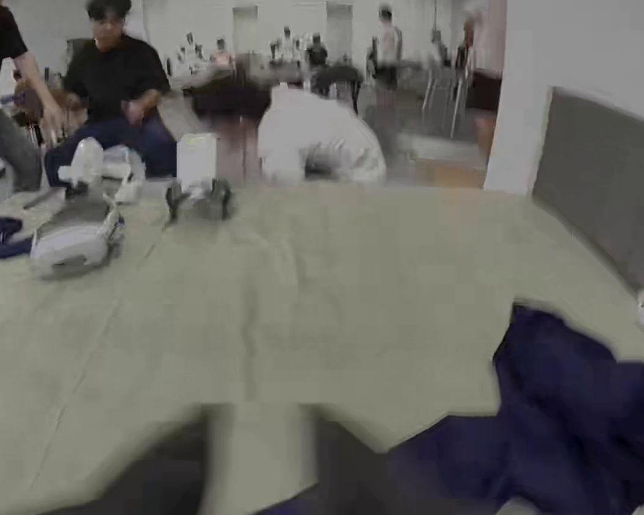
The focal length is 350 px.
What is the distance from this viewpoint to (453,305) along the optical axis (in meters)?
0.555

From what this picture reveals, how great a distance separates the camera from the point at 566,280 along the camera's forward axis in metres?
0.641

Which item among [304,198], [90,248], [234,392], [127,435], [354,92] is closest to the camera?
[127,435]

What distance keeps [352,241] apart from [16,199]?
43.17 inches

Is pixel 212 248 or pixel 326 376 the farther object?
pixel 212 248

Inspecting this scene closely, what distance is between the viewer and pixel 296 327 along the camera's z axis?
0.488m

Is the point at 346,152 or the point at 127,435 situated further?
the point at 346,152

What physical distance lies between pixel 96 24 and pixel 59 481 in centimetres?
166.6

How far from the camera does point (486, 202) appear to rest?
946 mm

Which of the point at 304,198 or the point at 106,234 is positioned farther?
the point at 304,198

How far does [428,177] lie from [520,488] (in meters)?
2.449

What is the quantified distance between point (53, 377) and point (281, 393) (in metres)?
0.316

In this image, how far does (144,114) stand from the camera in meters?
1.320

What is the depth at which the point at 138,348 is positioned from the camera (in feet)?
1.384

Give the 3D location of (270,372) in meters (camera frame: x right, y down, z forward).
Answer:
(-0.063, 0.145, 0.418)

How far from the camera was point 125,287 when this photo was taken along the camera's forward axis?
0.526 metres

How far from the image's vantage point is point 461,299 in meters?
0.568

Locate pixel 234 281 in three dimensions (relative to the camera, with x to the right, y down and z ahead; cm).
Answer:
(-14.5, 4.0, 56.5)

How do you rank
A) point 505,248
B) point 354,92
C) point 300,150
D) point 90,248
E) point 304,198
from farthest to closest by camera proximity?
point 354,92, point 300,150, point 304,198, point 505,248, point 90,248

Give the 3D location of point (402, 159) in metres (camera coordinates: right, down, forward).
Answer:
(0.698, -0.822, 2.845)

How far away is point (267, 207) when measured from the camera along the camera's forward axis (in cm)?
81.4

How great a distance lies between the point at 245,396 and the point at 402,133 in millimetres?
3791

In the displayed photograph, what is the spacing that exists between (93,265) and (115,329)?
0.207 meters
